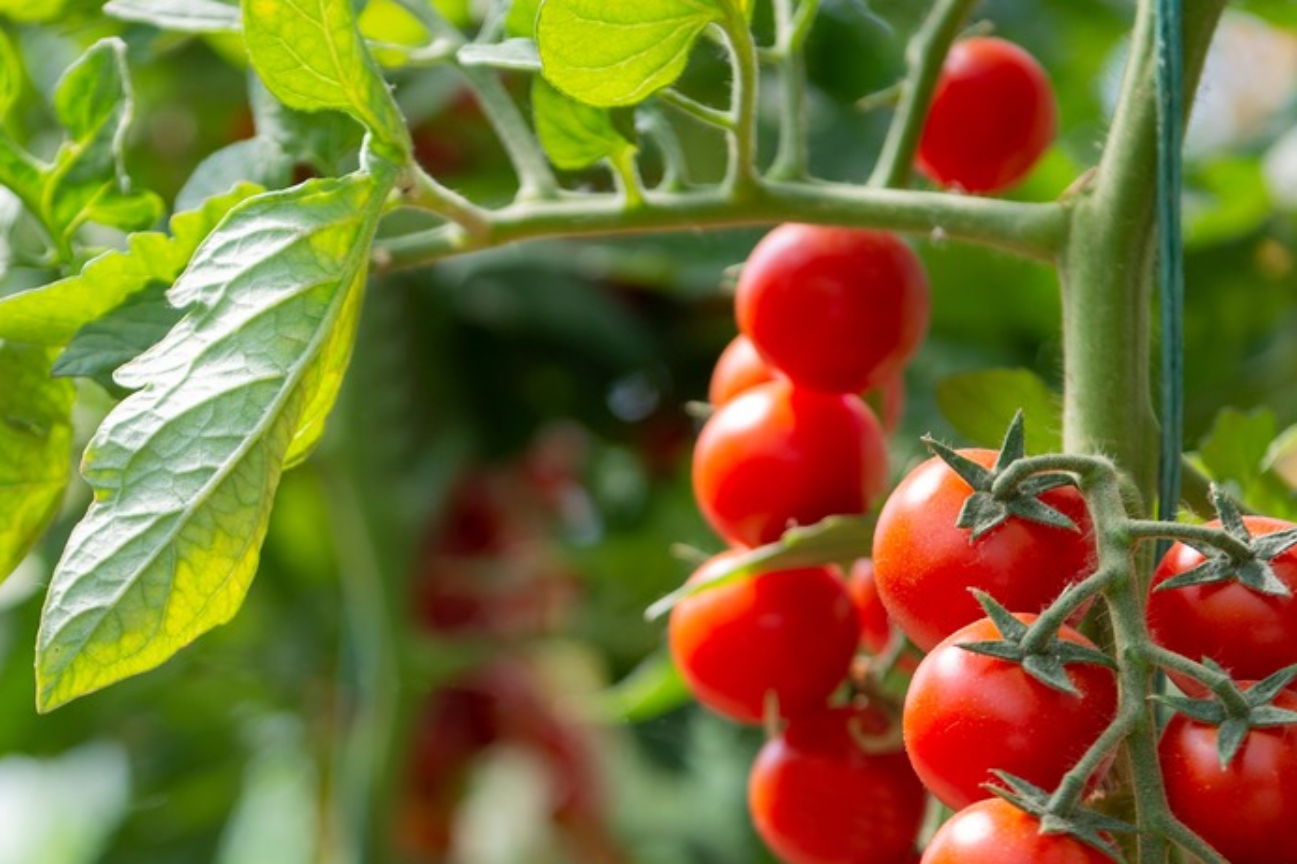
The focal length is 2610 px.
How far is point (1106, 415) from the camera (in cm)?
34.5
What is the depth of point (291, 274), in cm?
33.6
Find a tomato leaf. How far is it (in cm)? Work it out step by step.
Pixel: (207, 433)
Edges: (57, 703), (351, 175)
Size in pixels = √((351 - 57)² + (703 - 175)²) = 604 px
Actual size ≈ 7.7 cm
Depth = focal length × actual size / size in pixels = 2610 × 7.7 / 604 = 33.3 cm
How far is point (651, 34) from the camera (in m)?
0.350
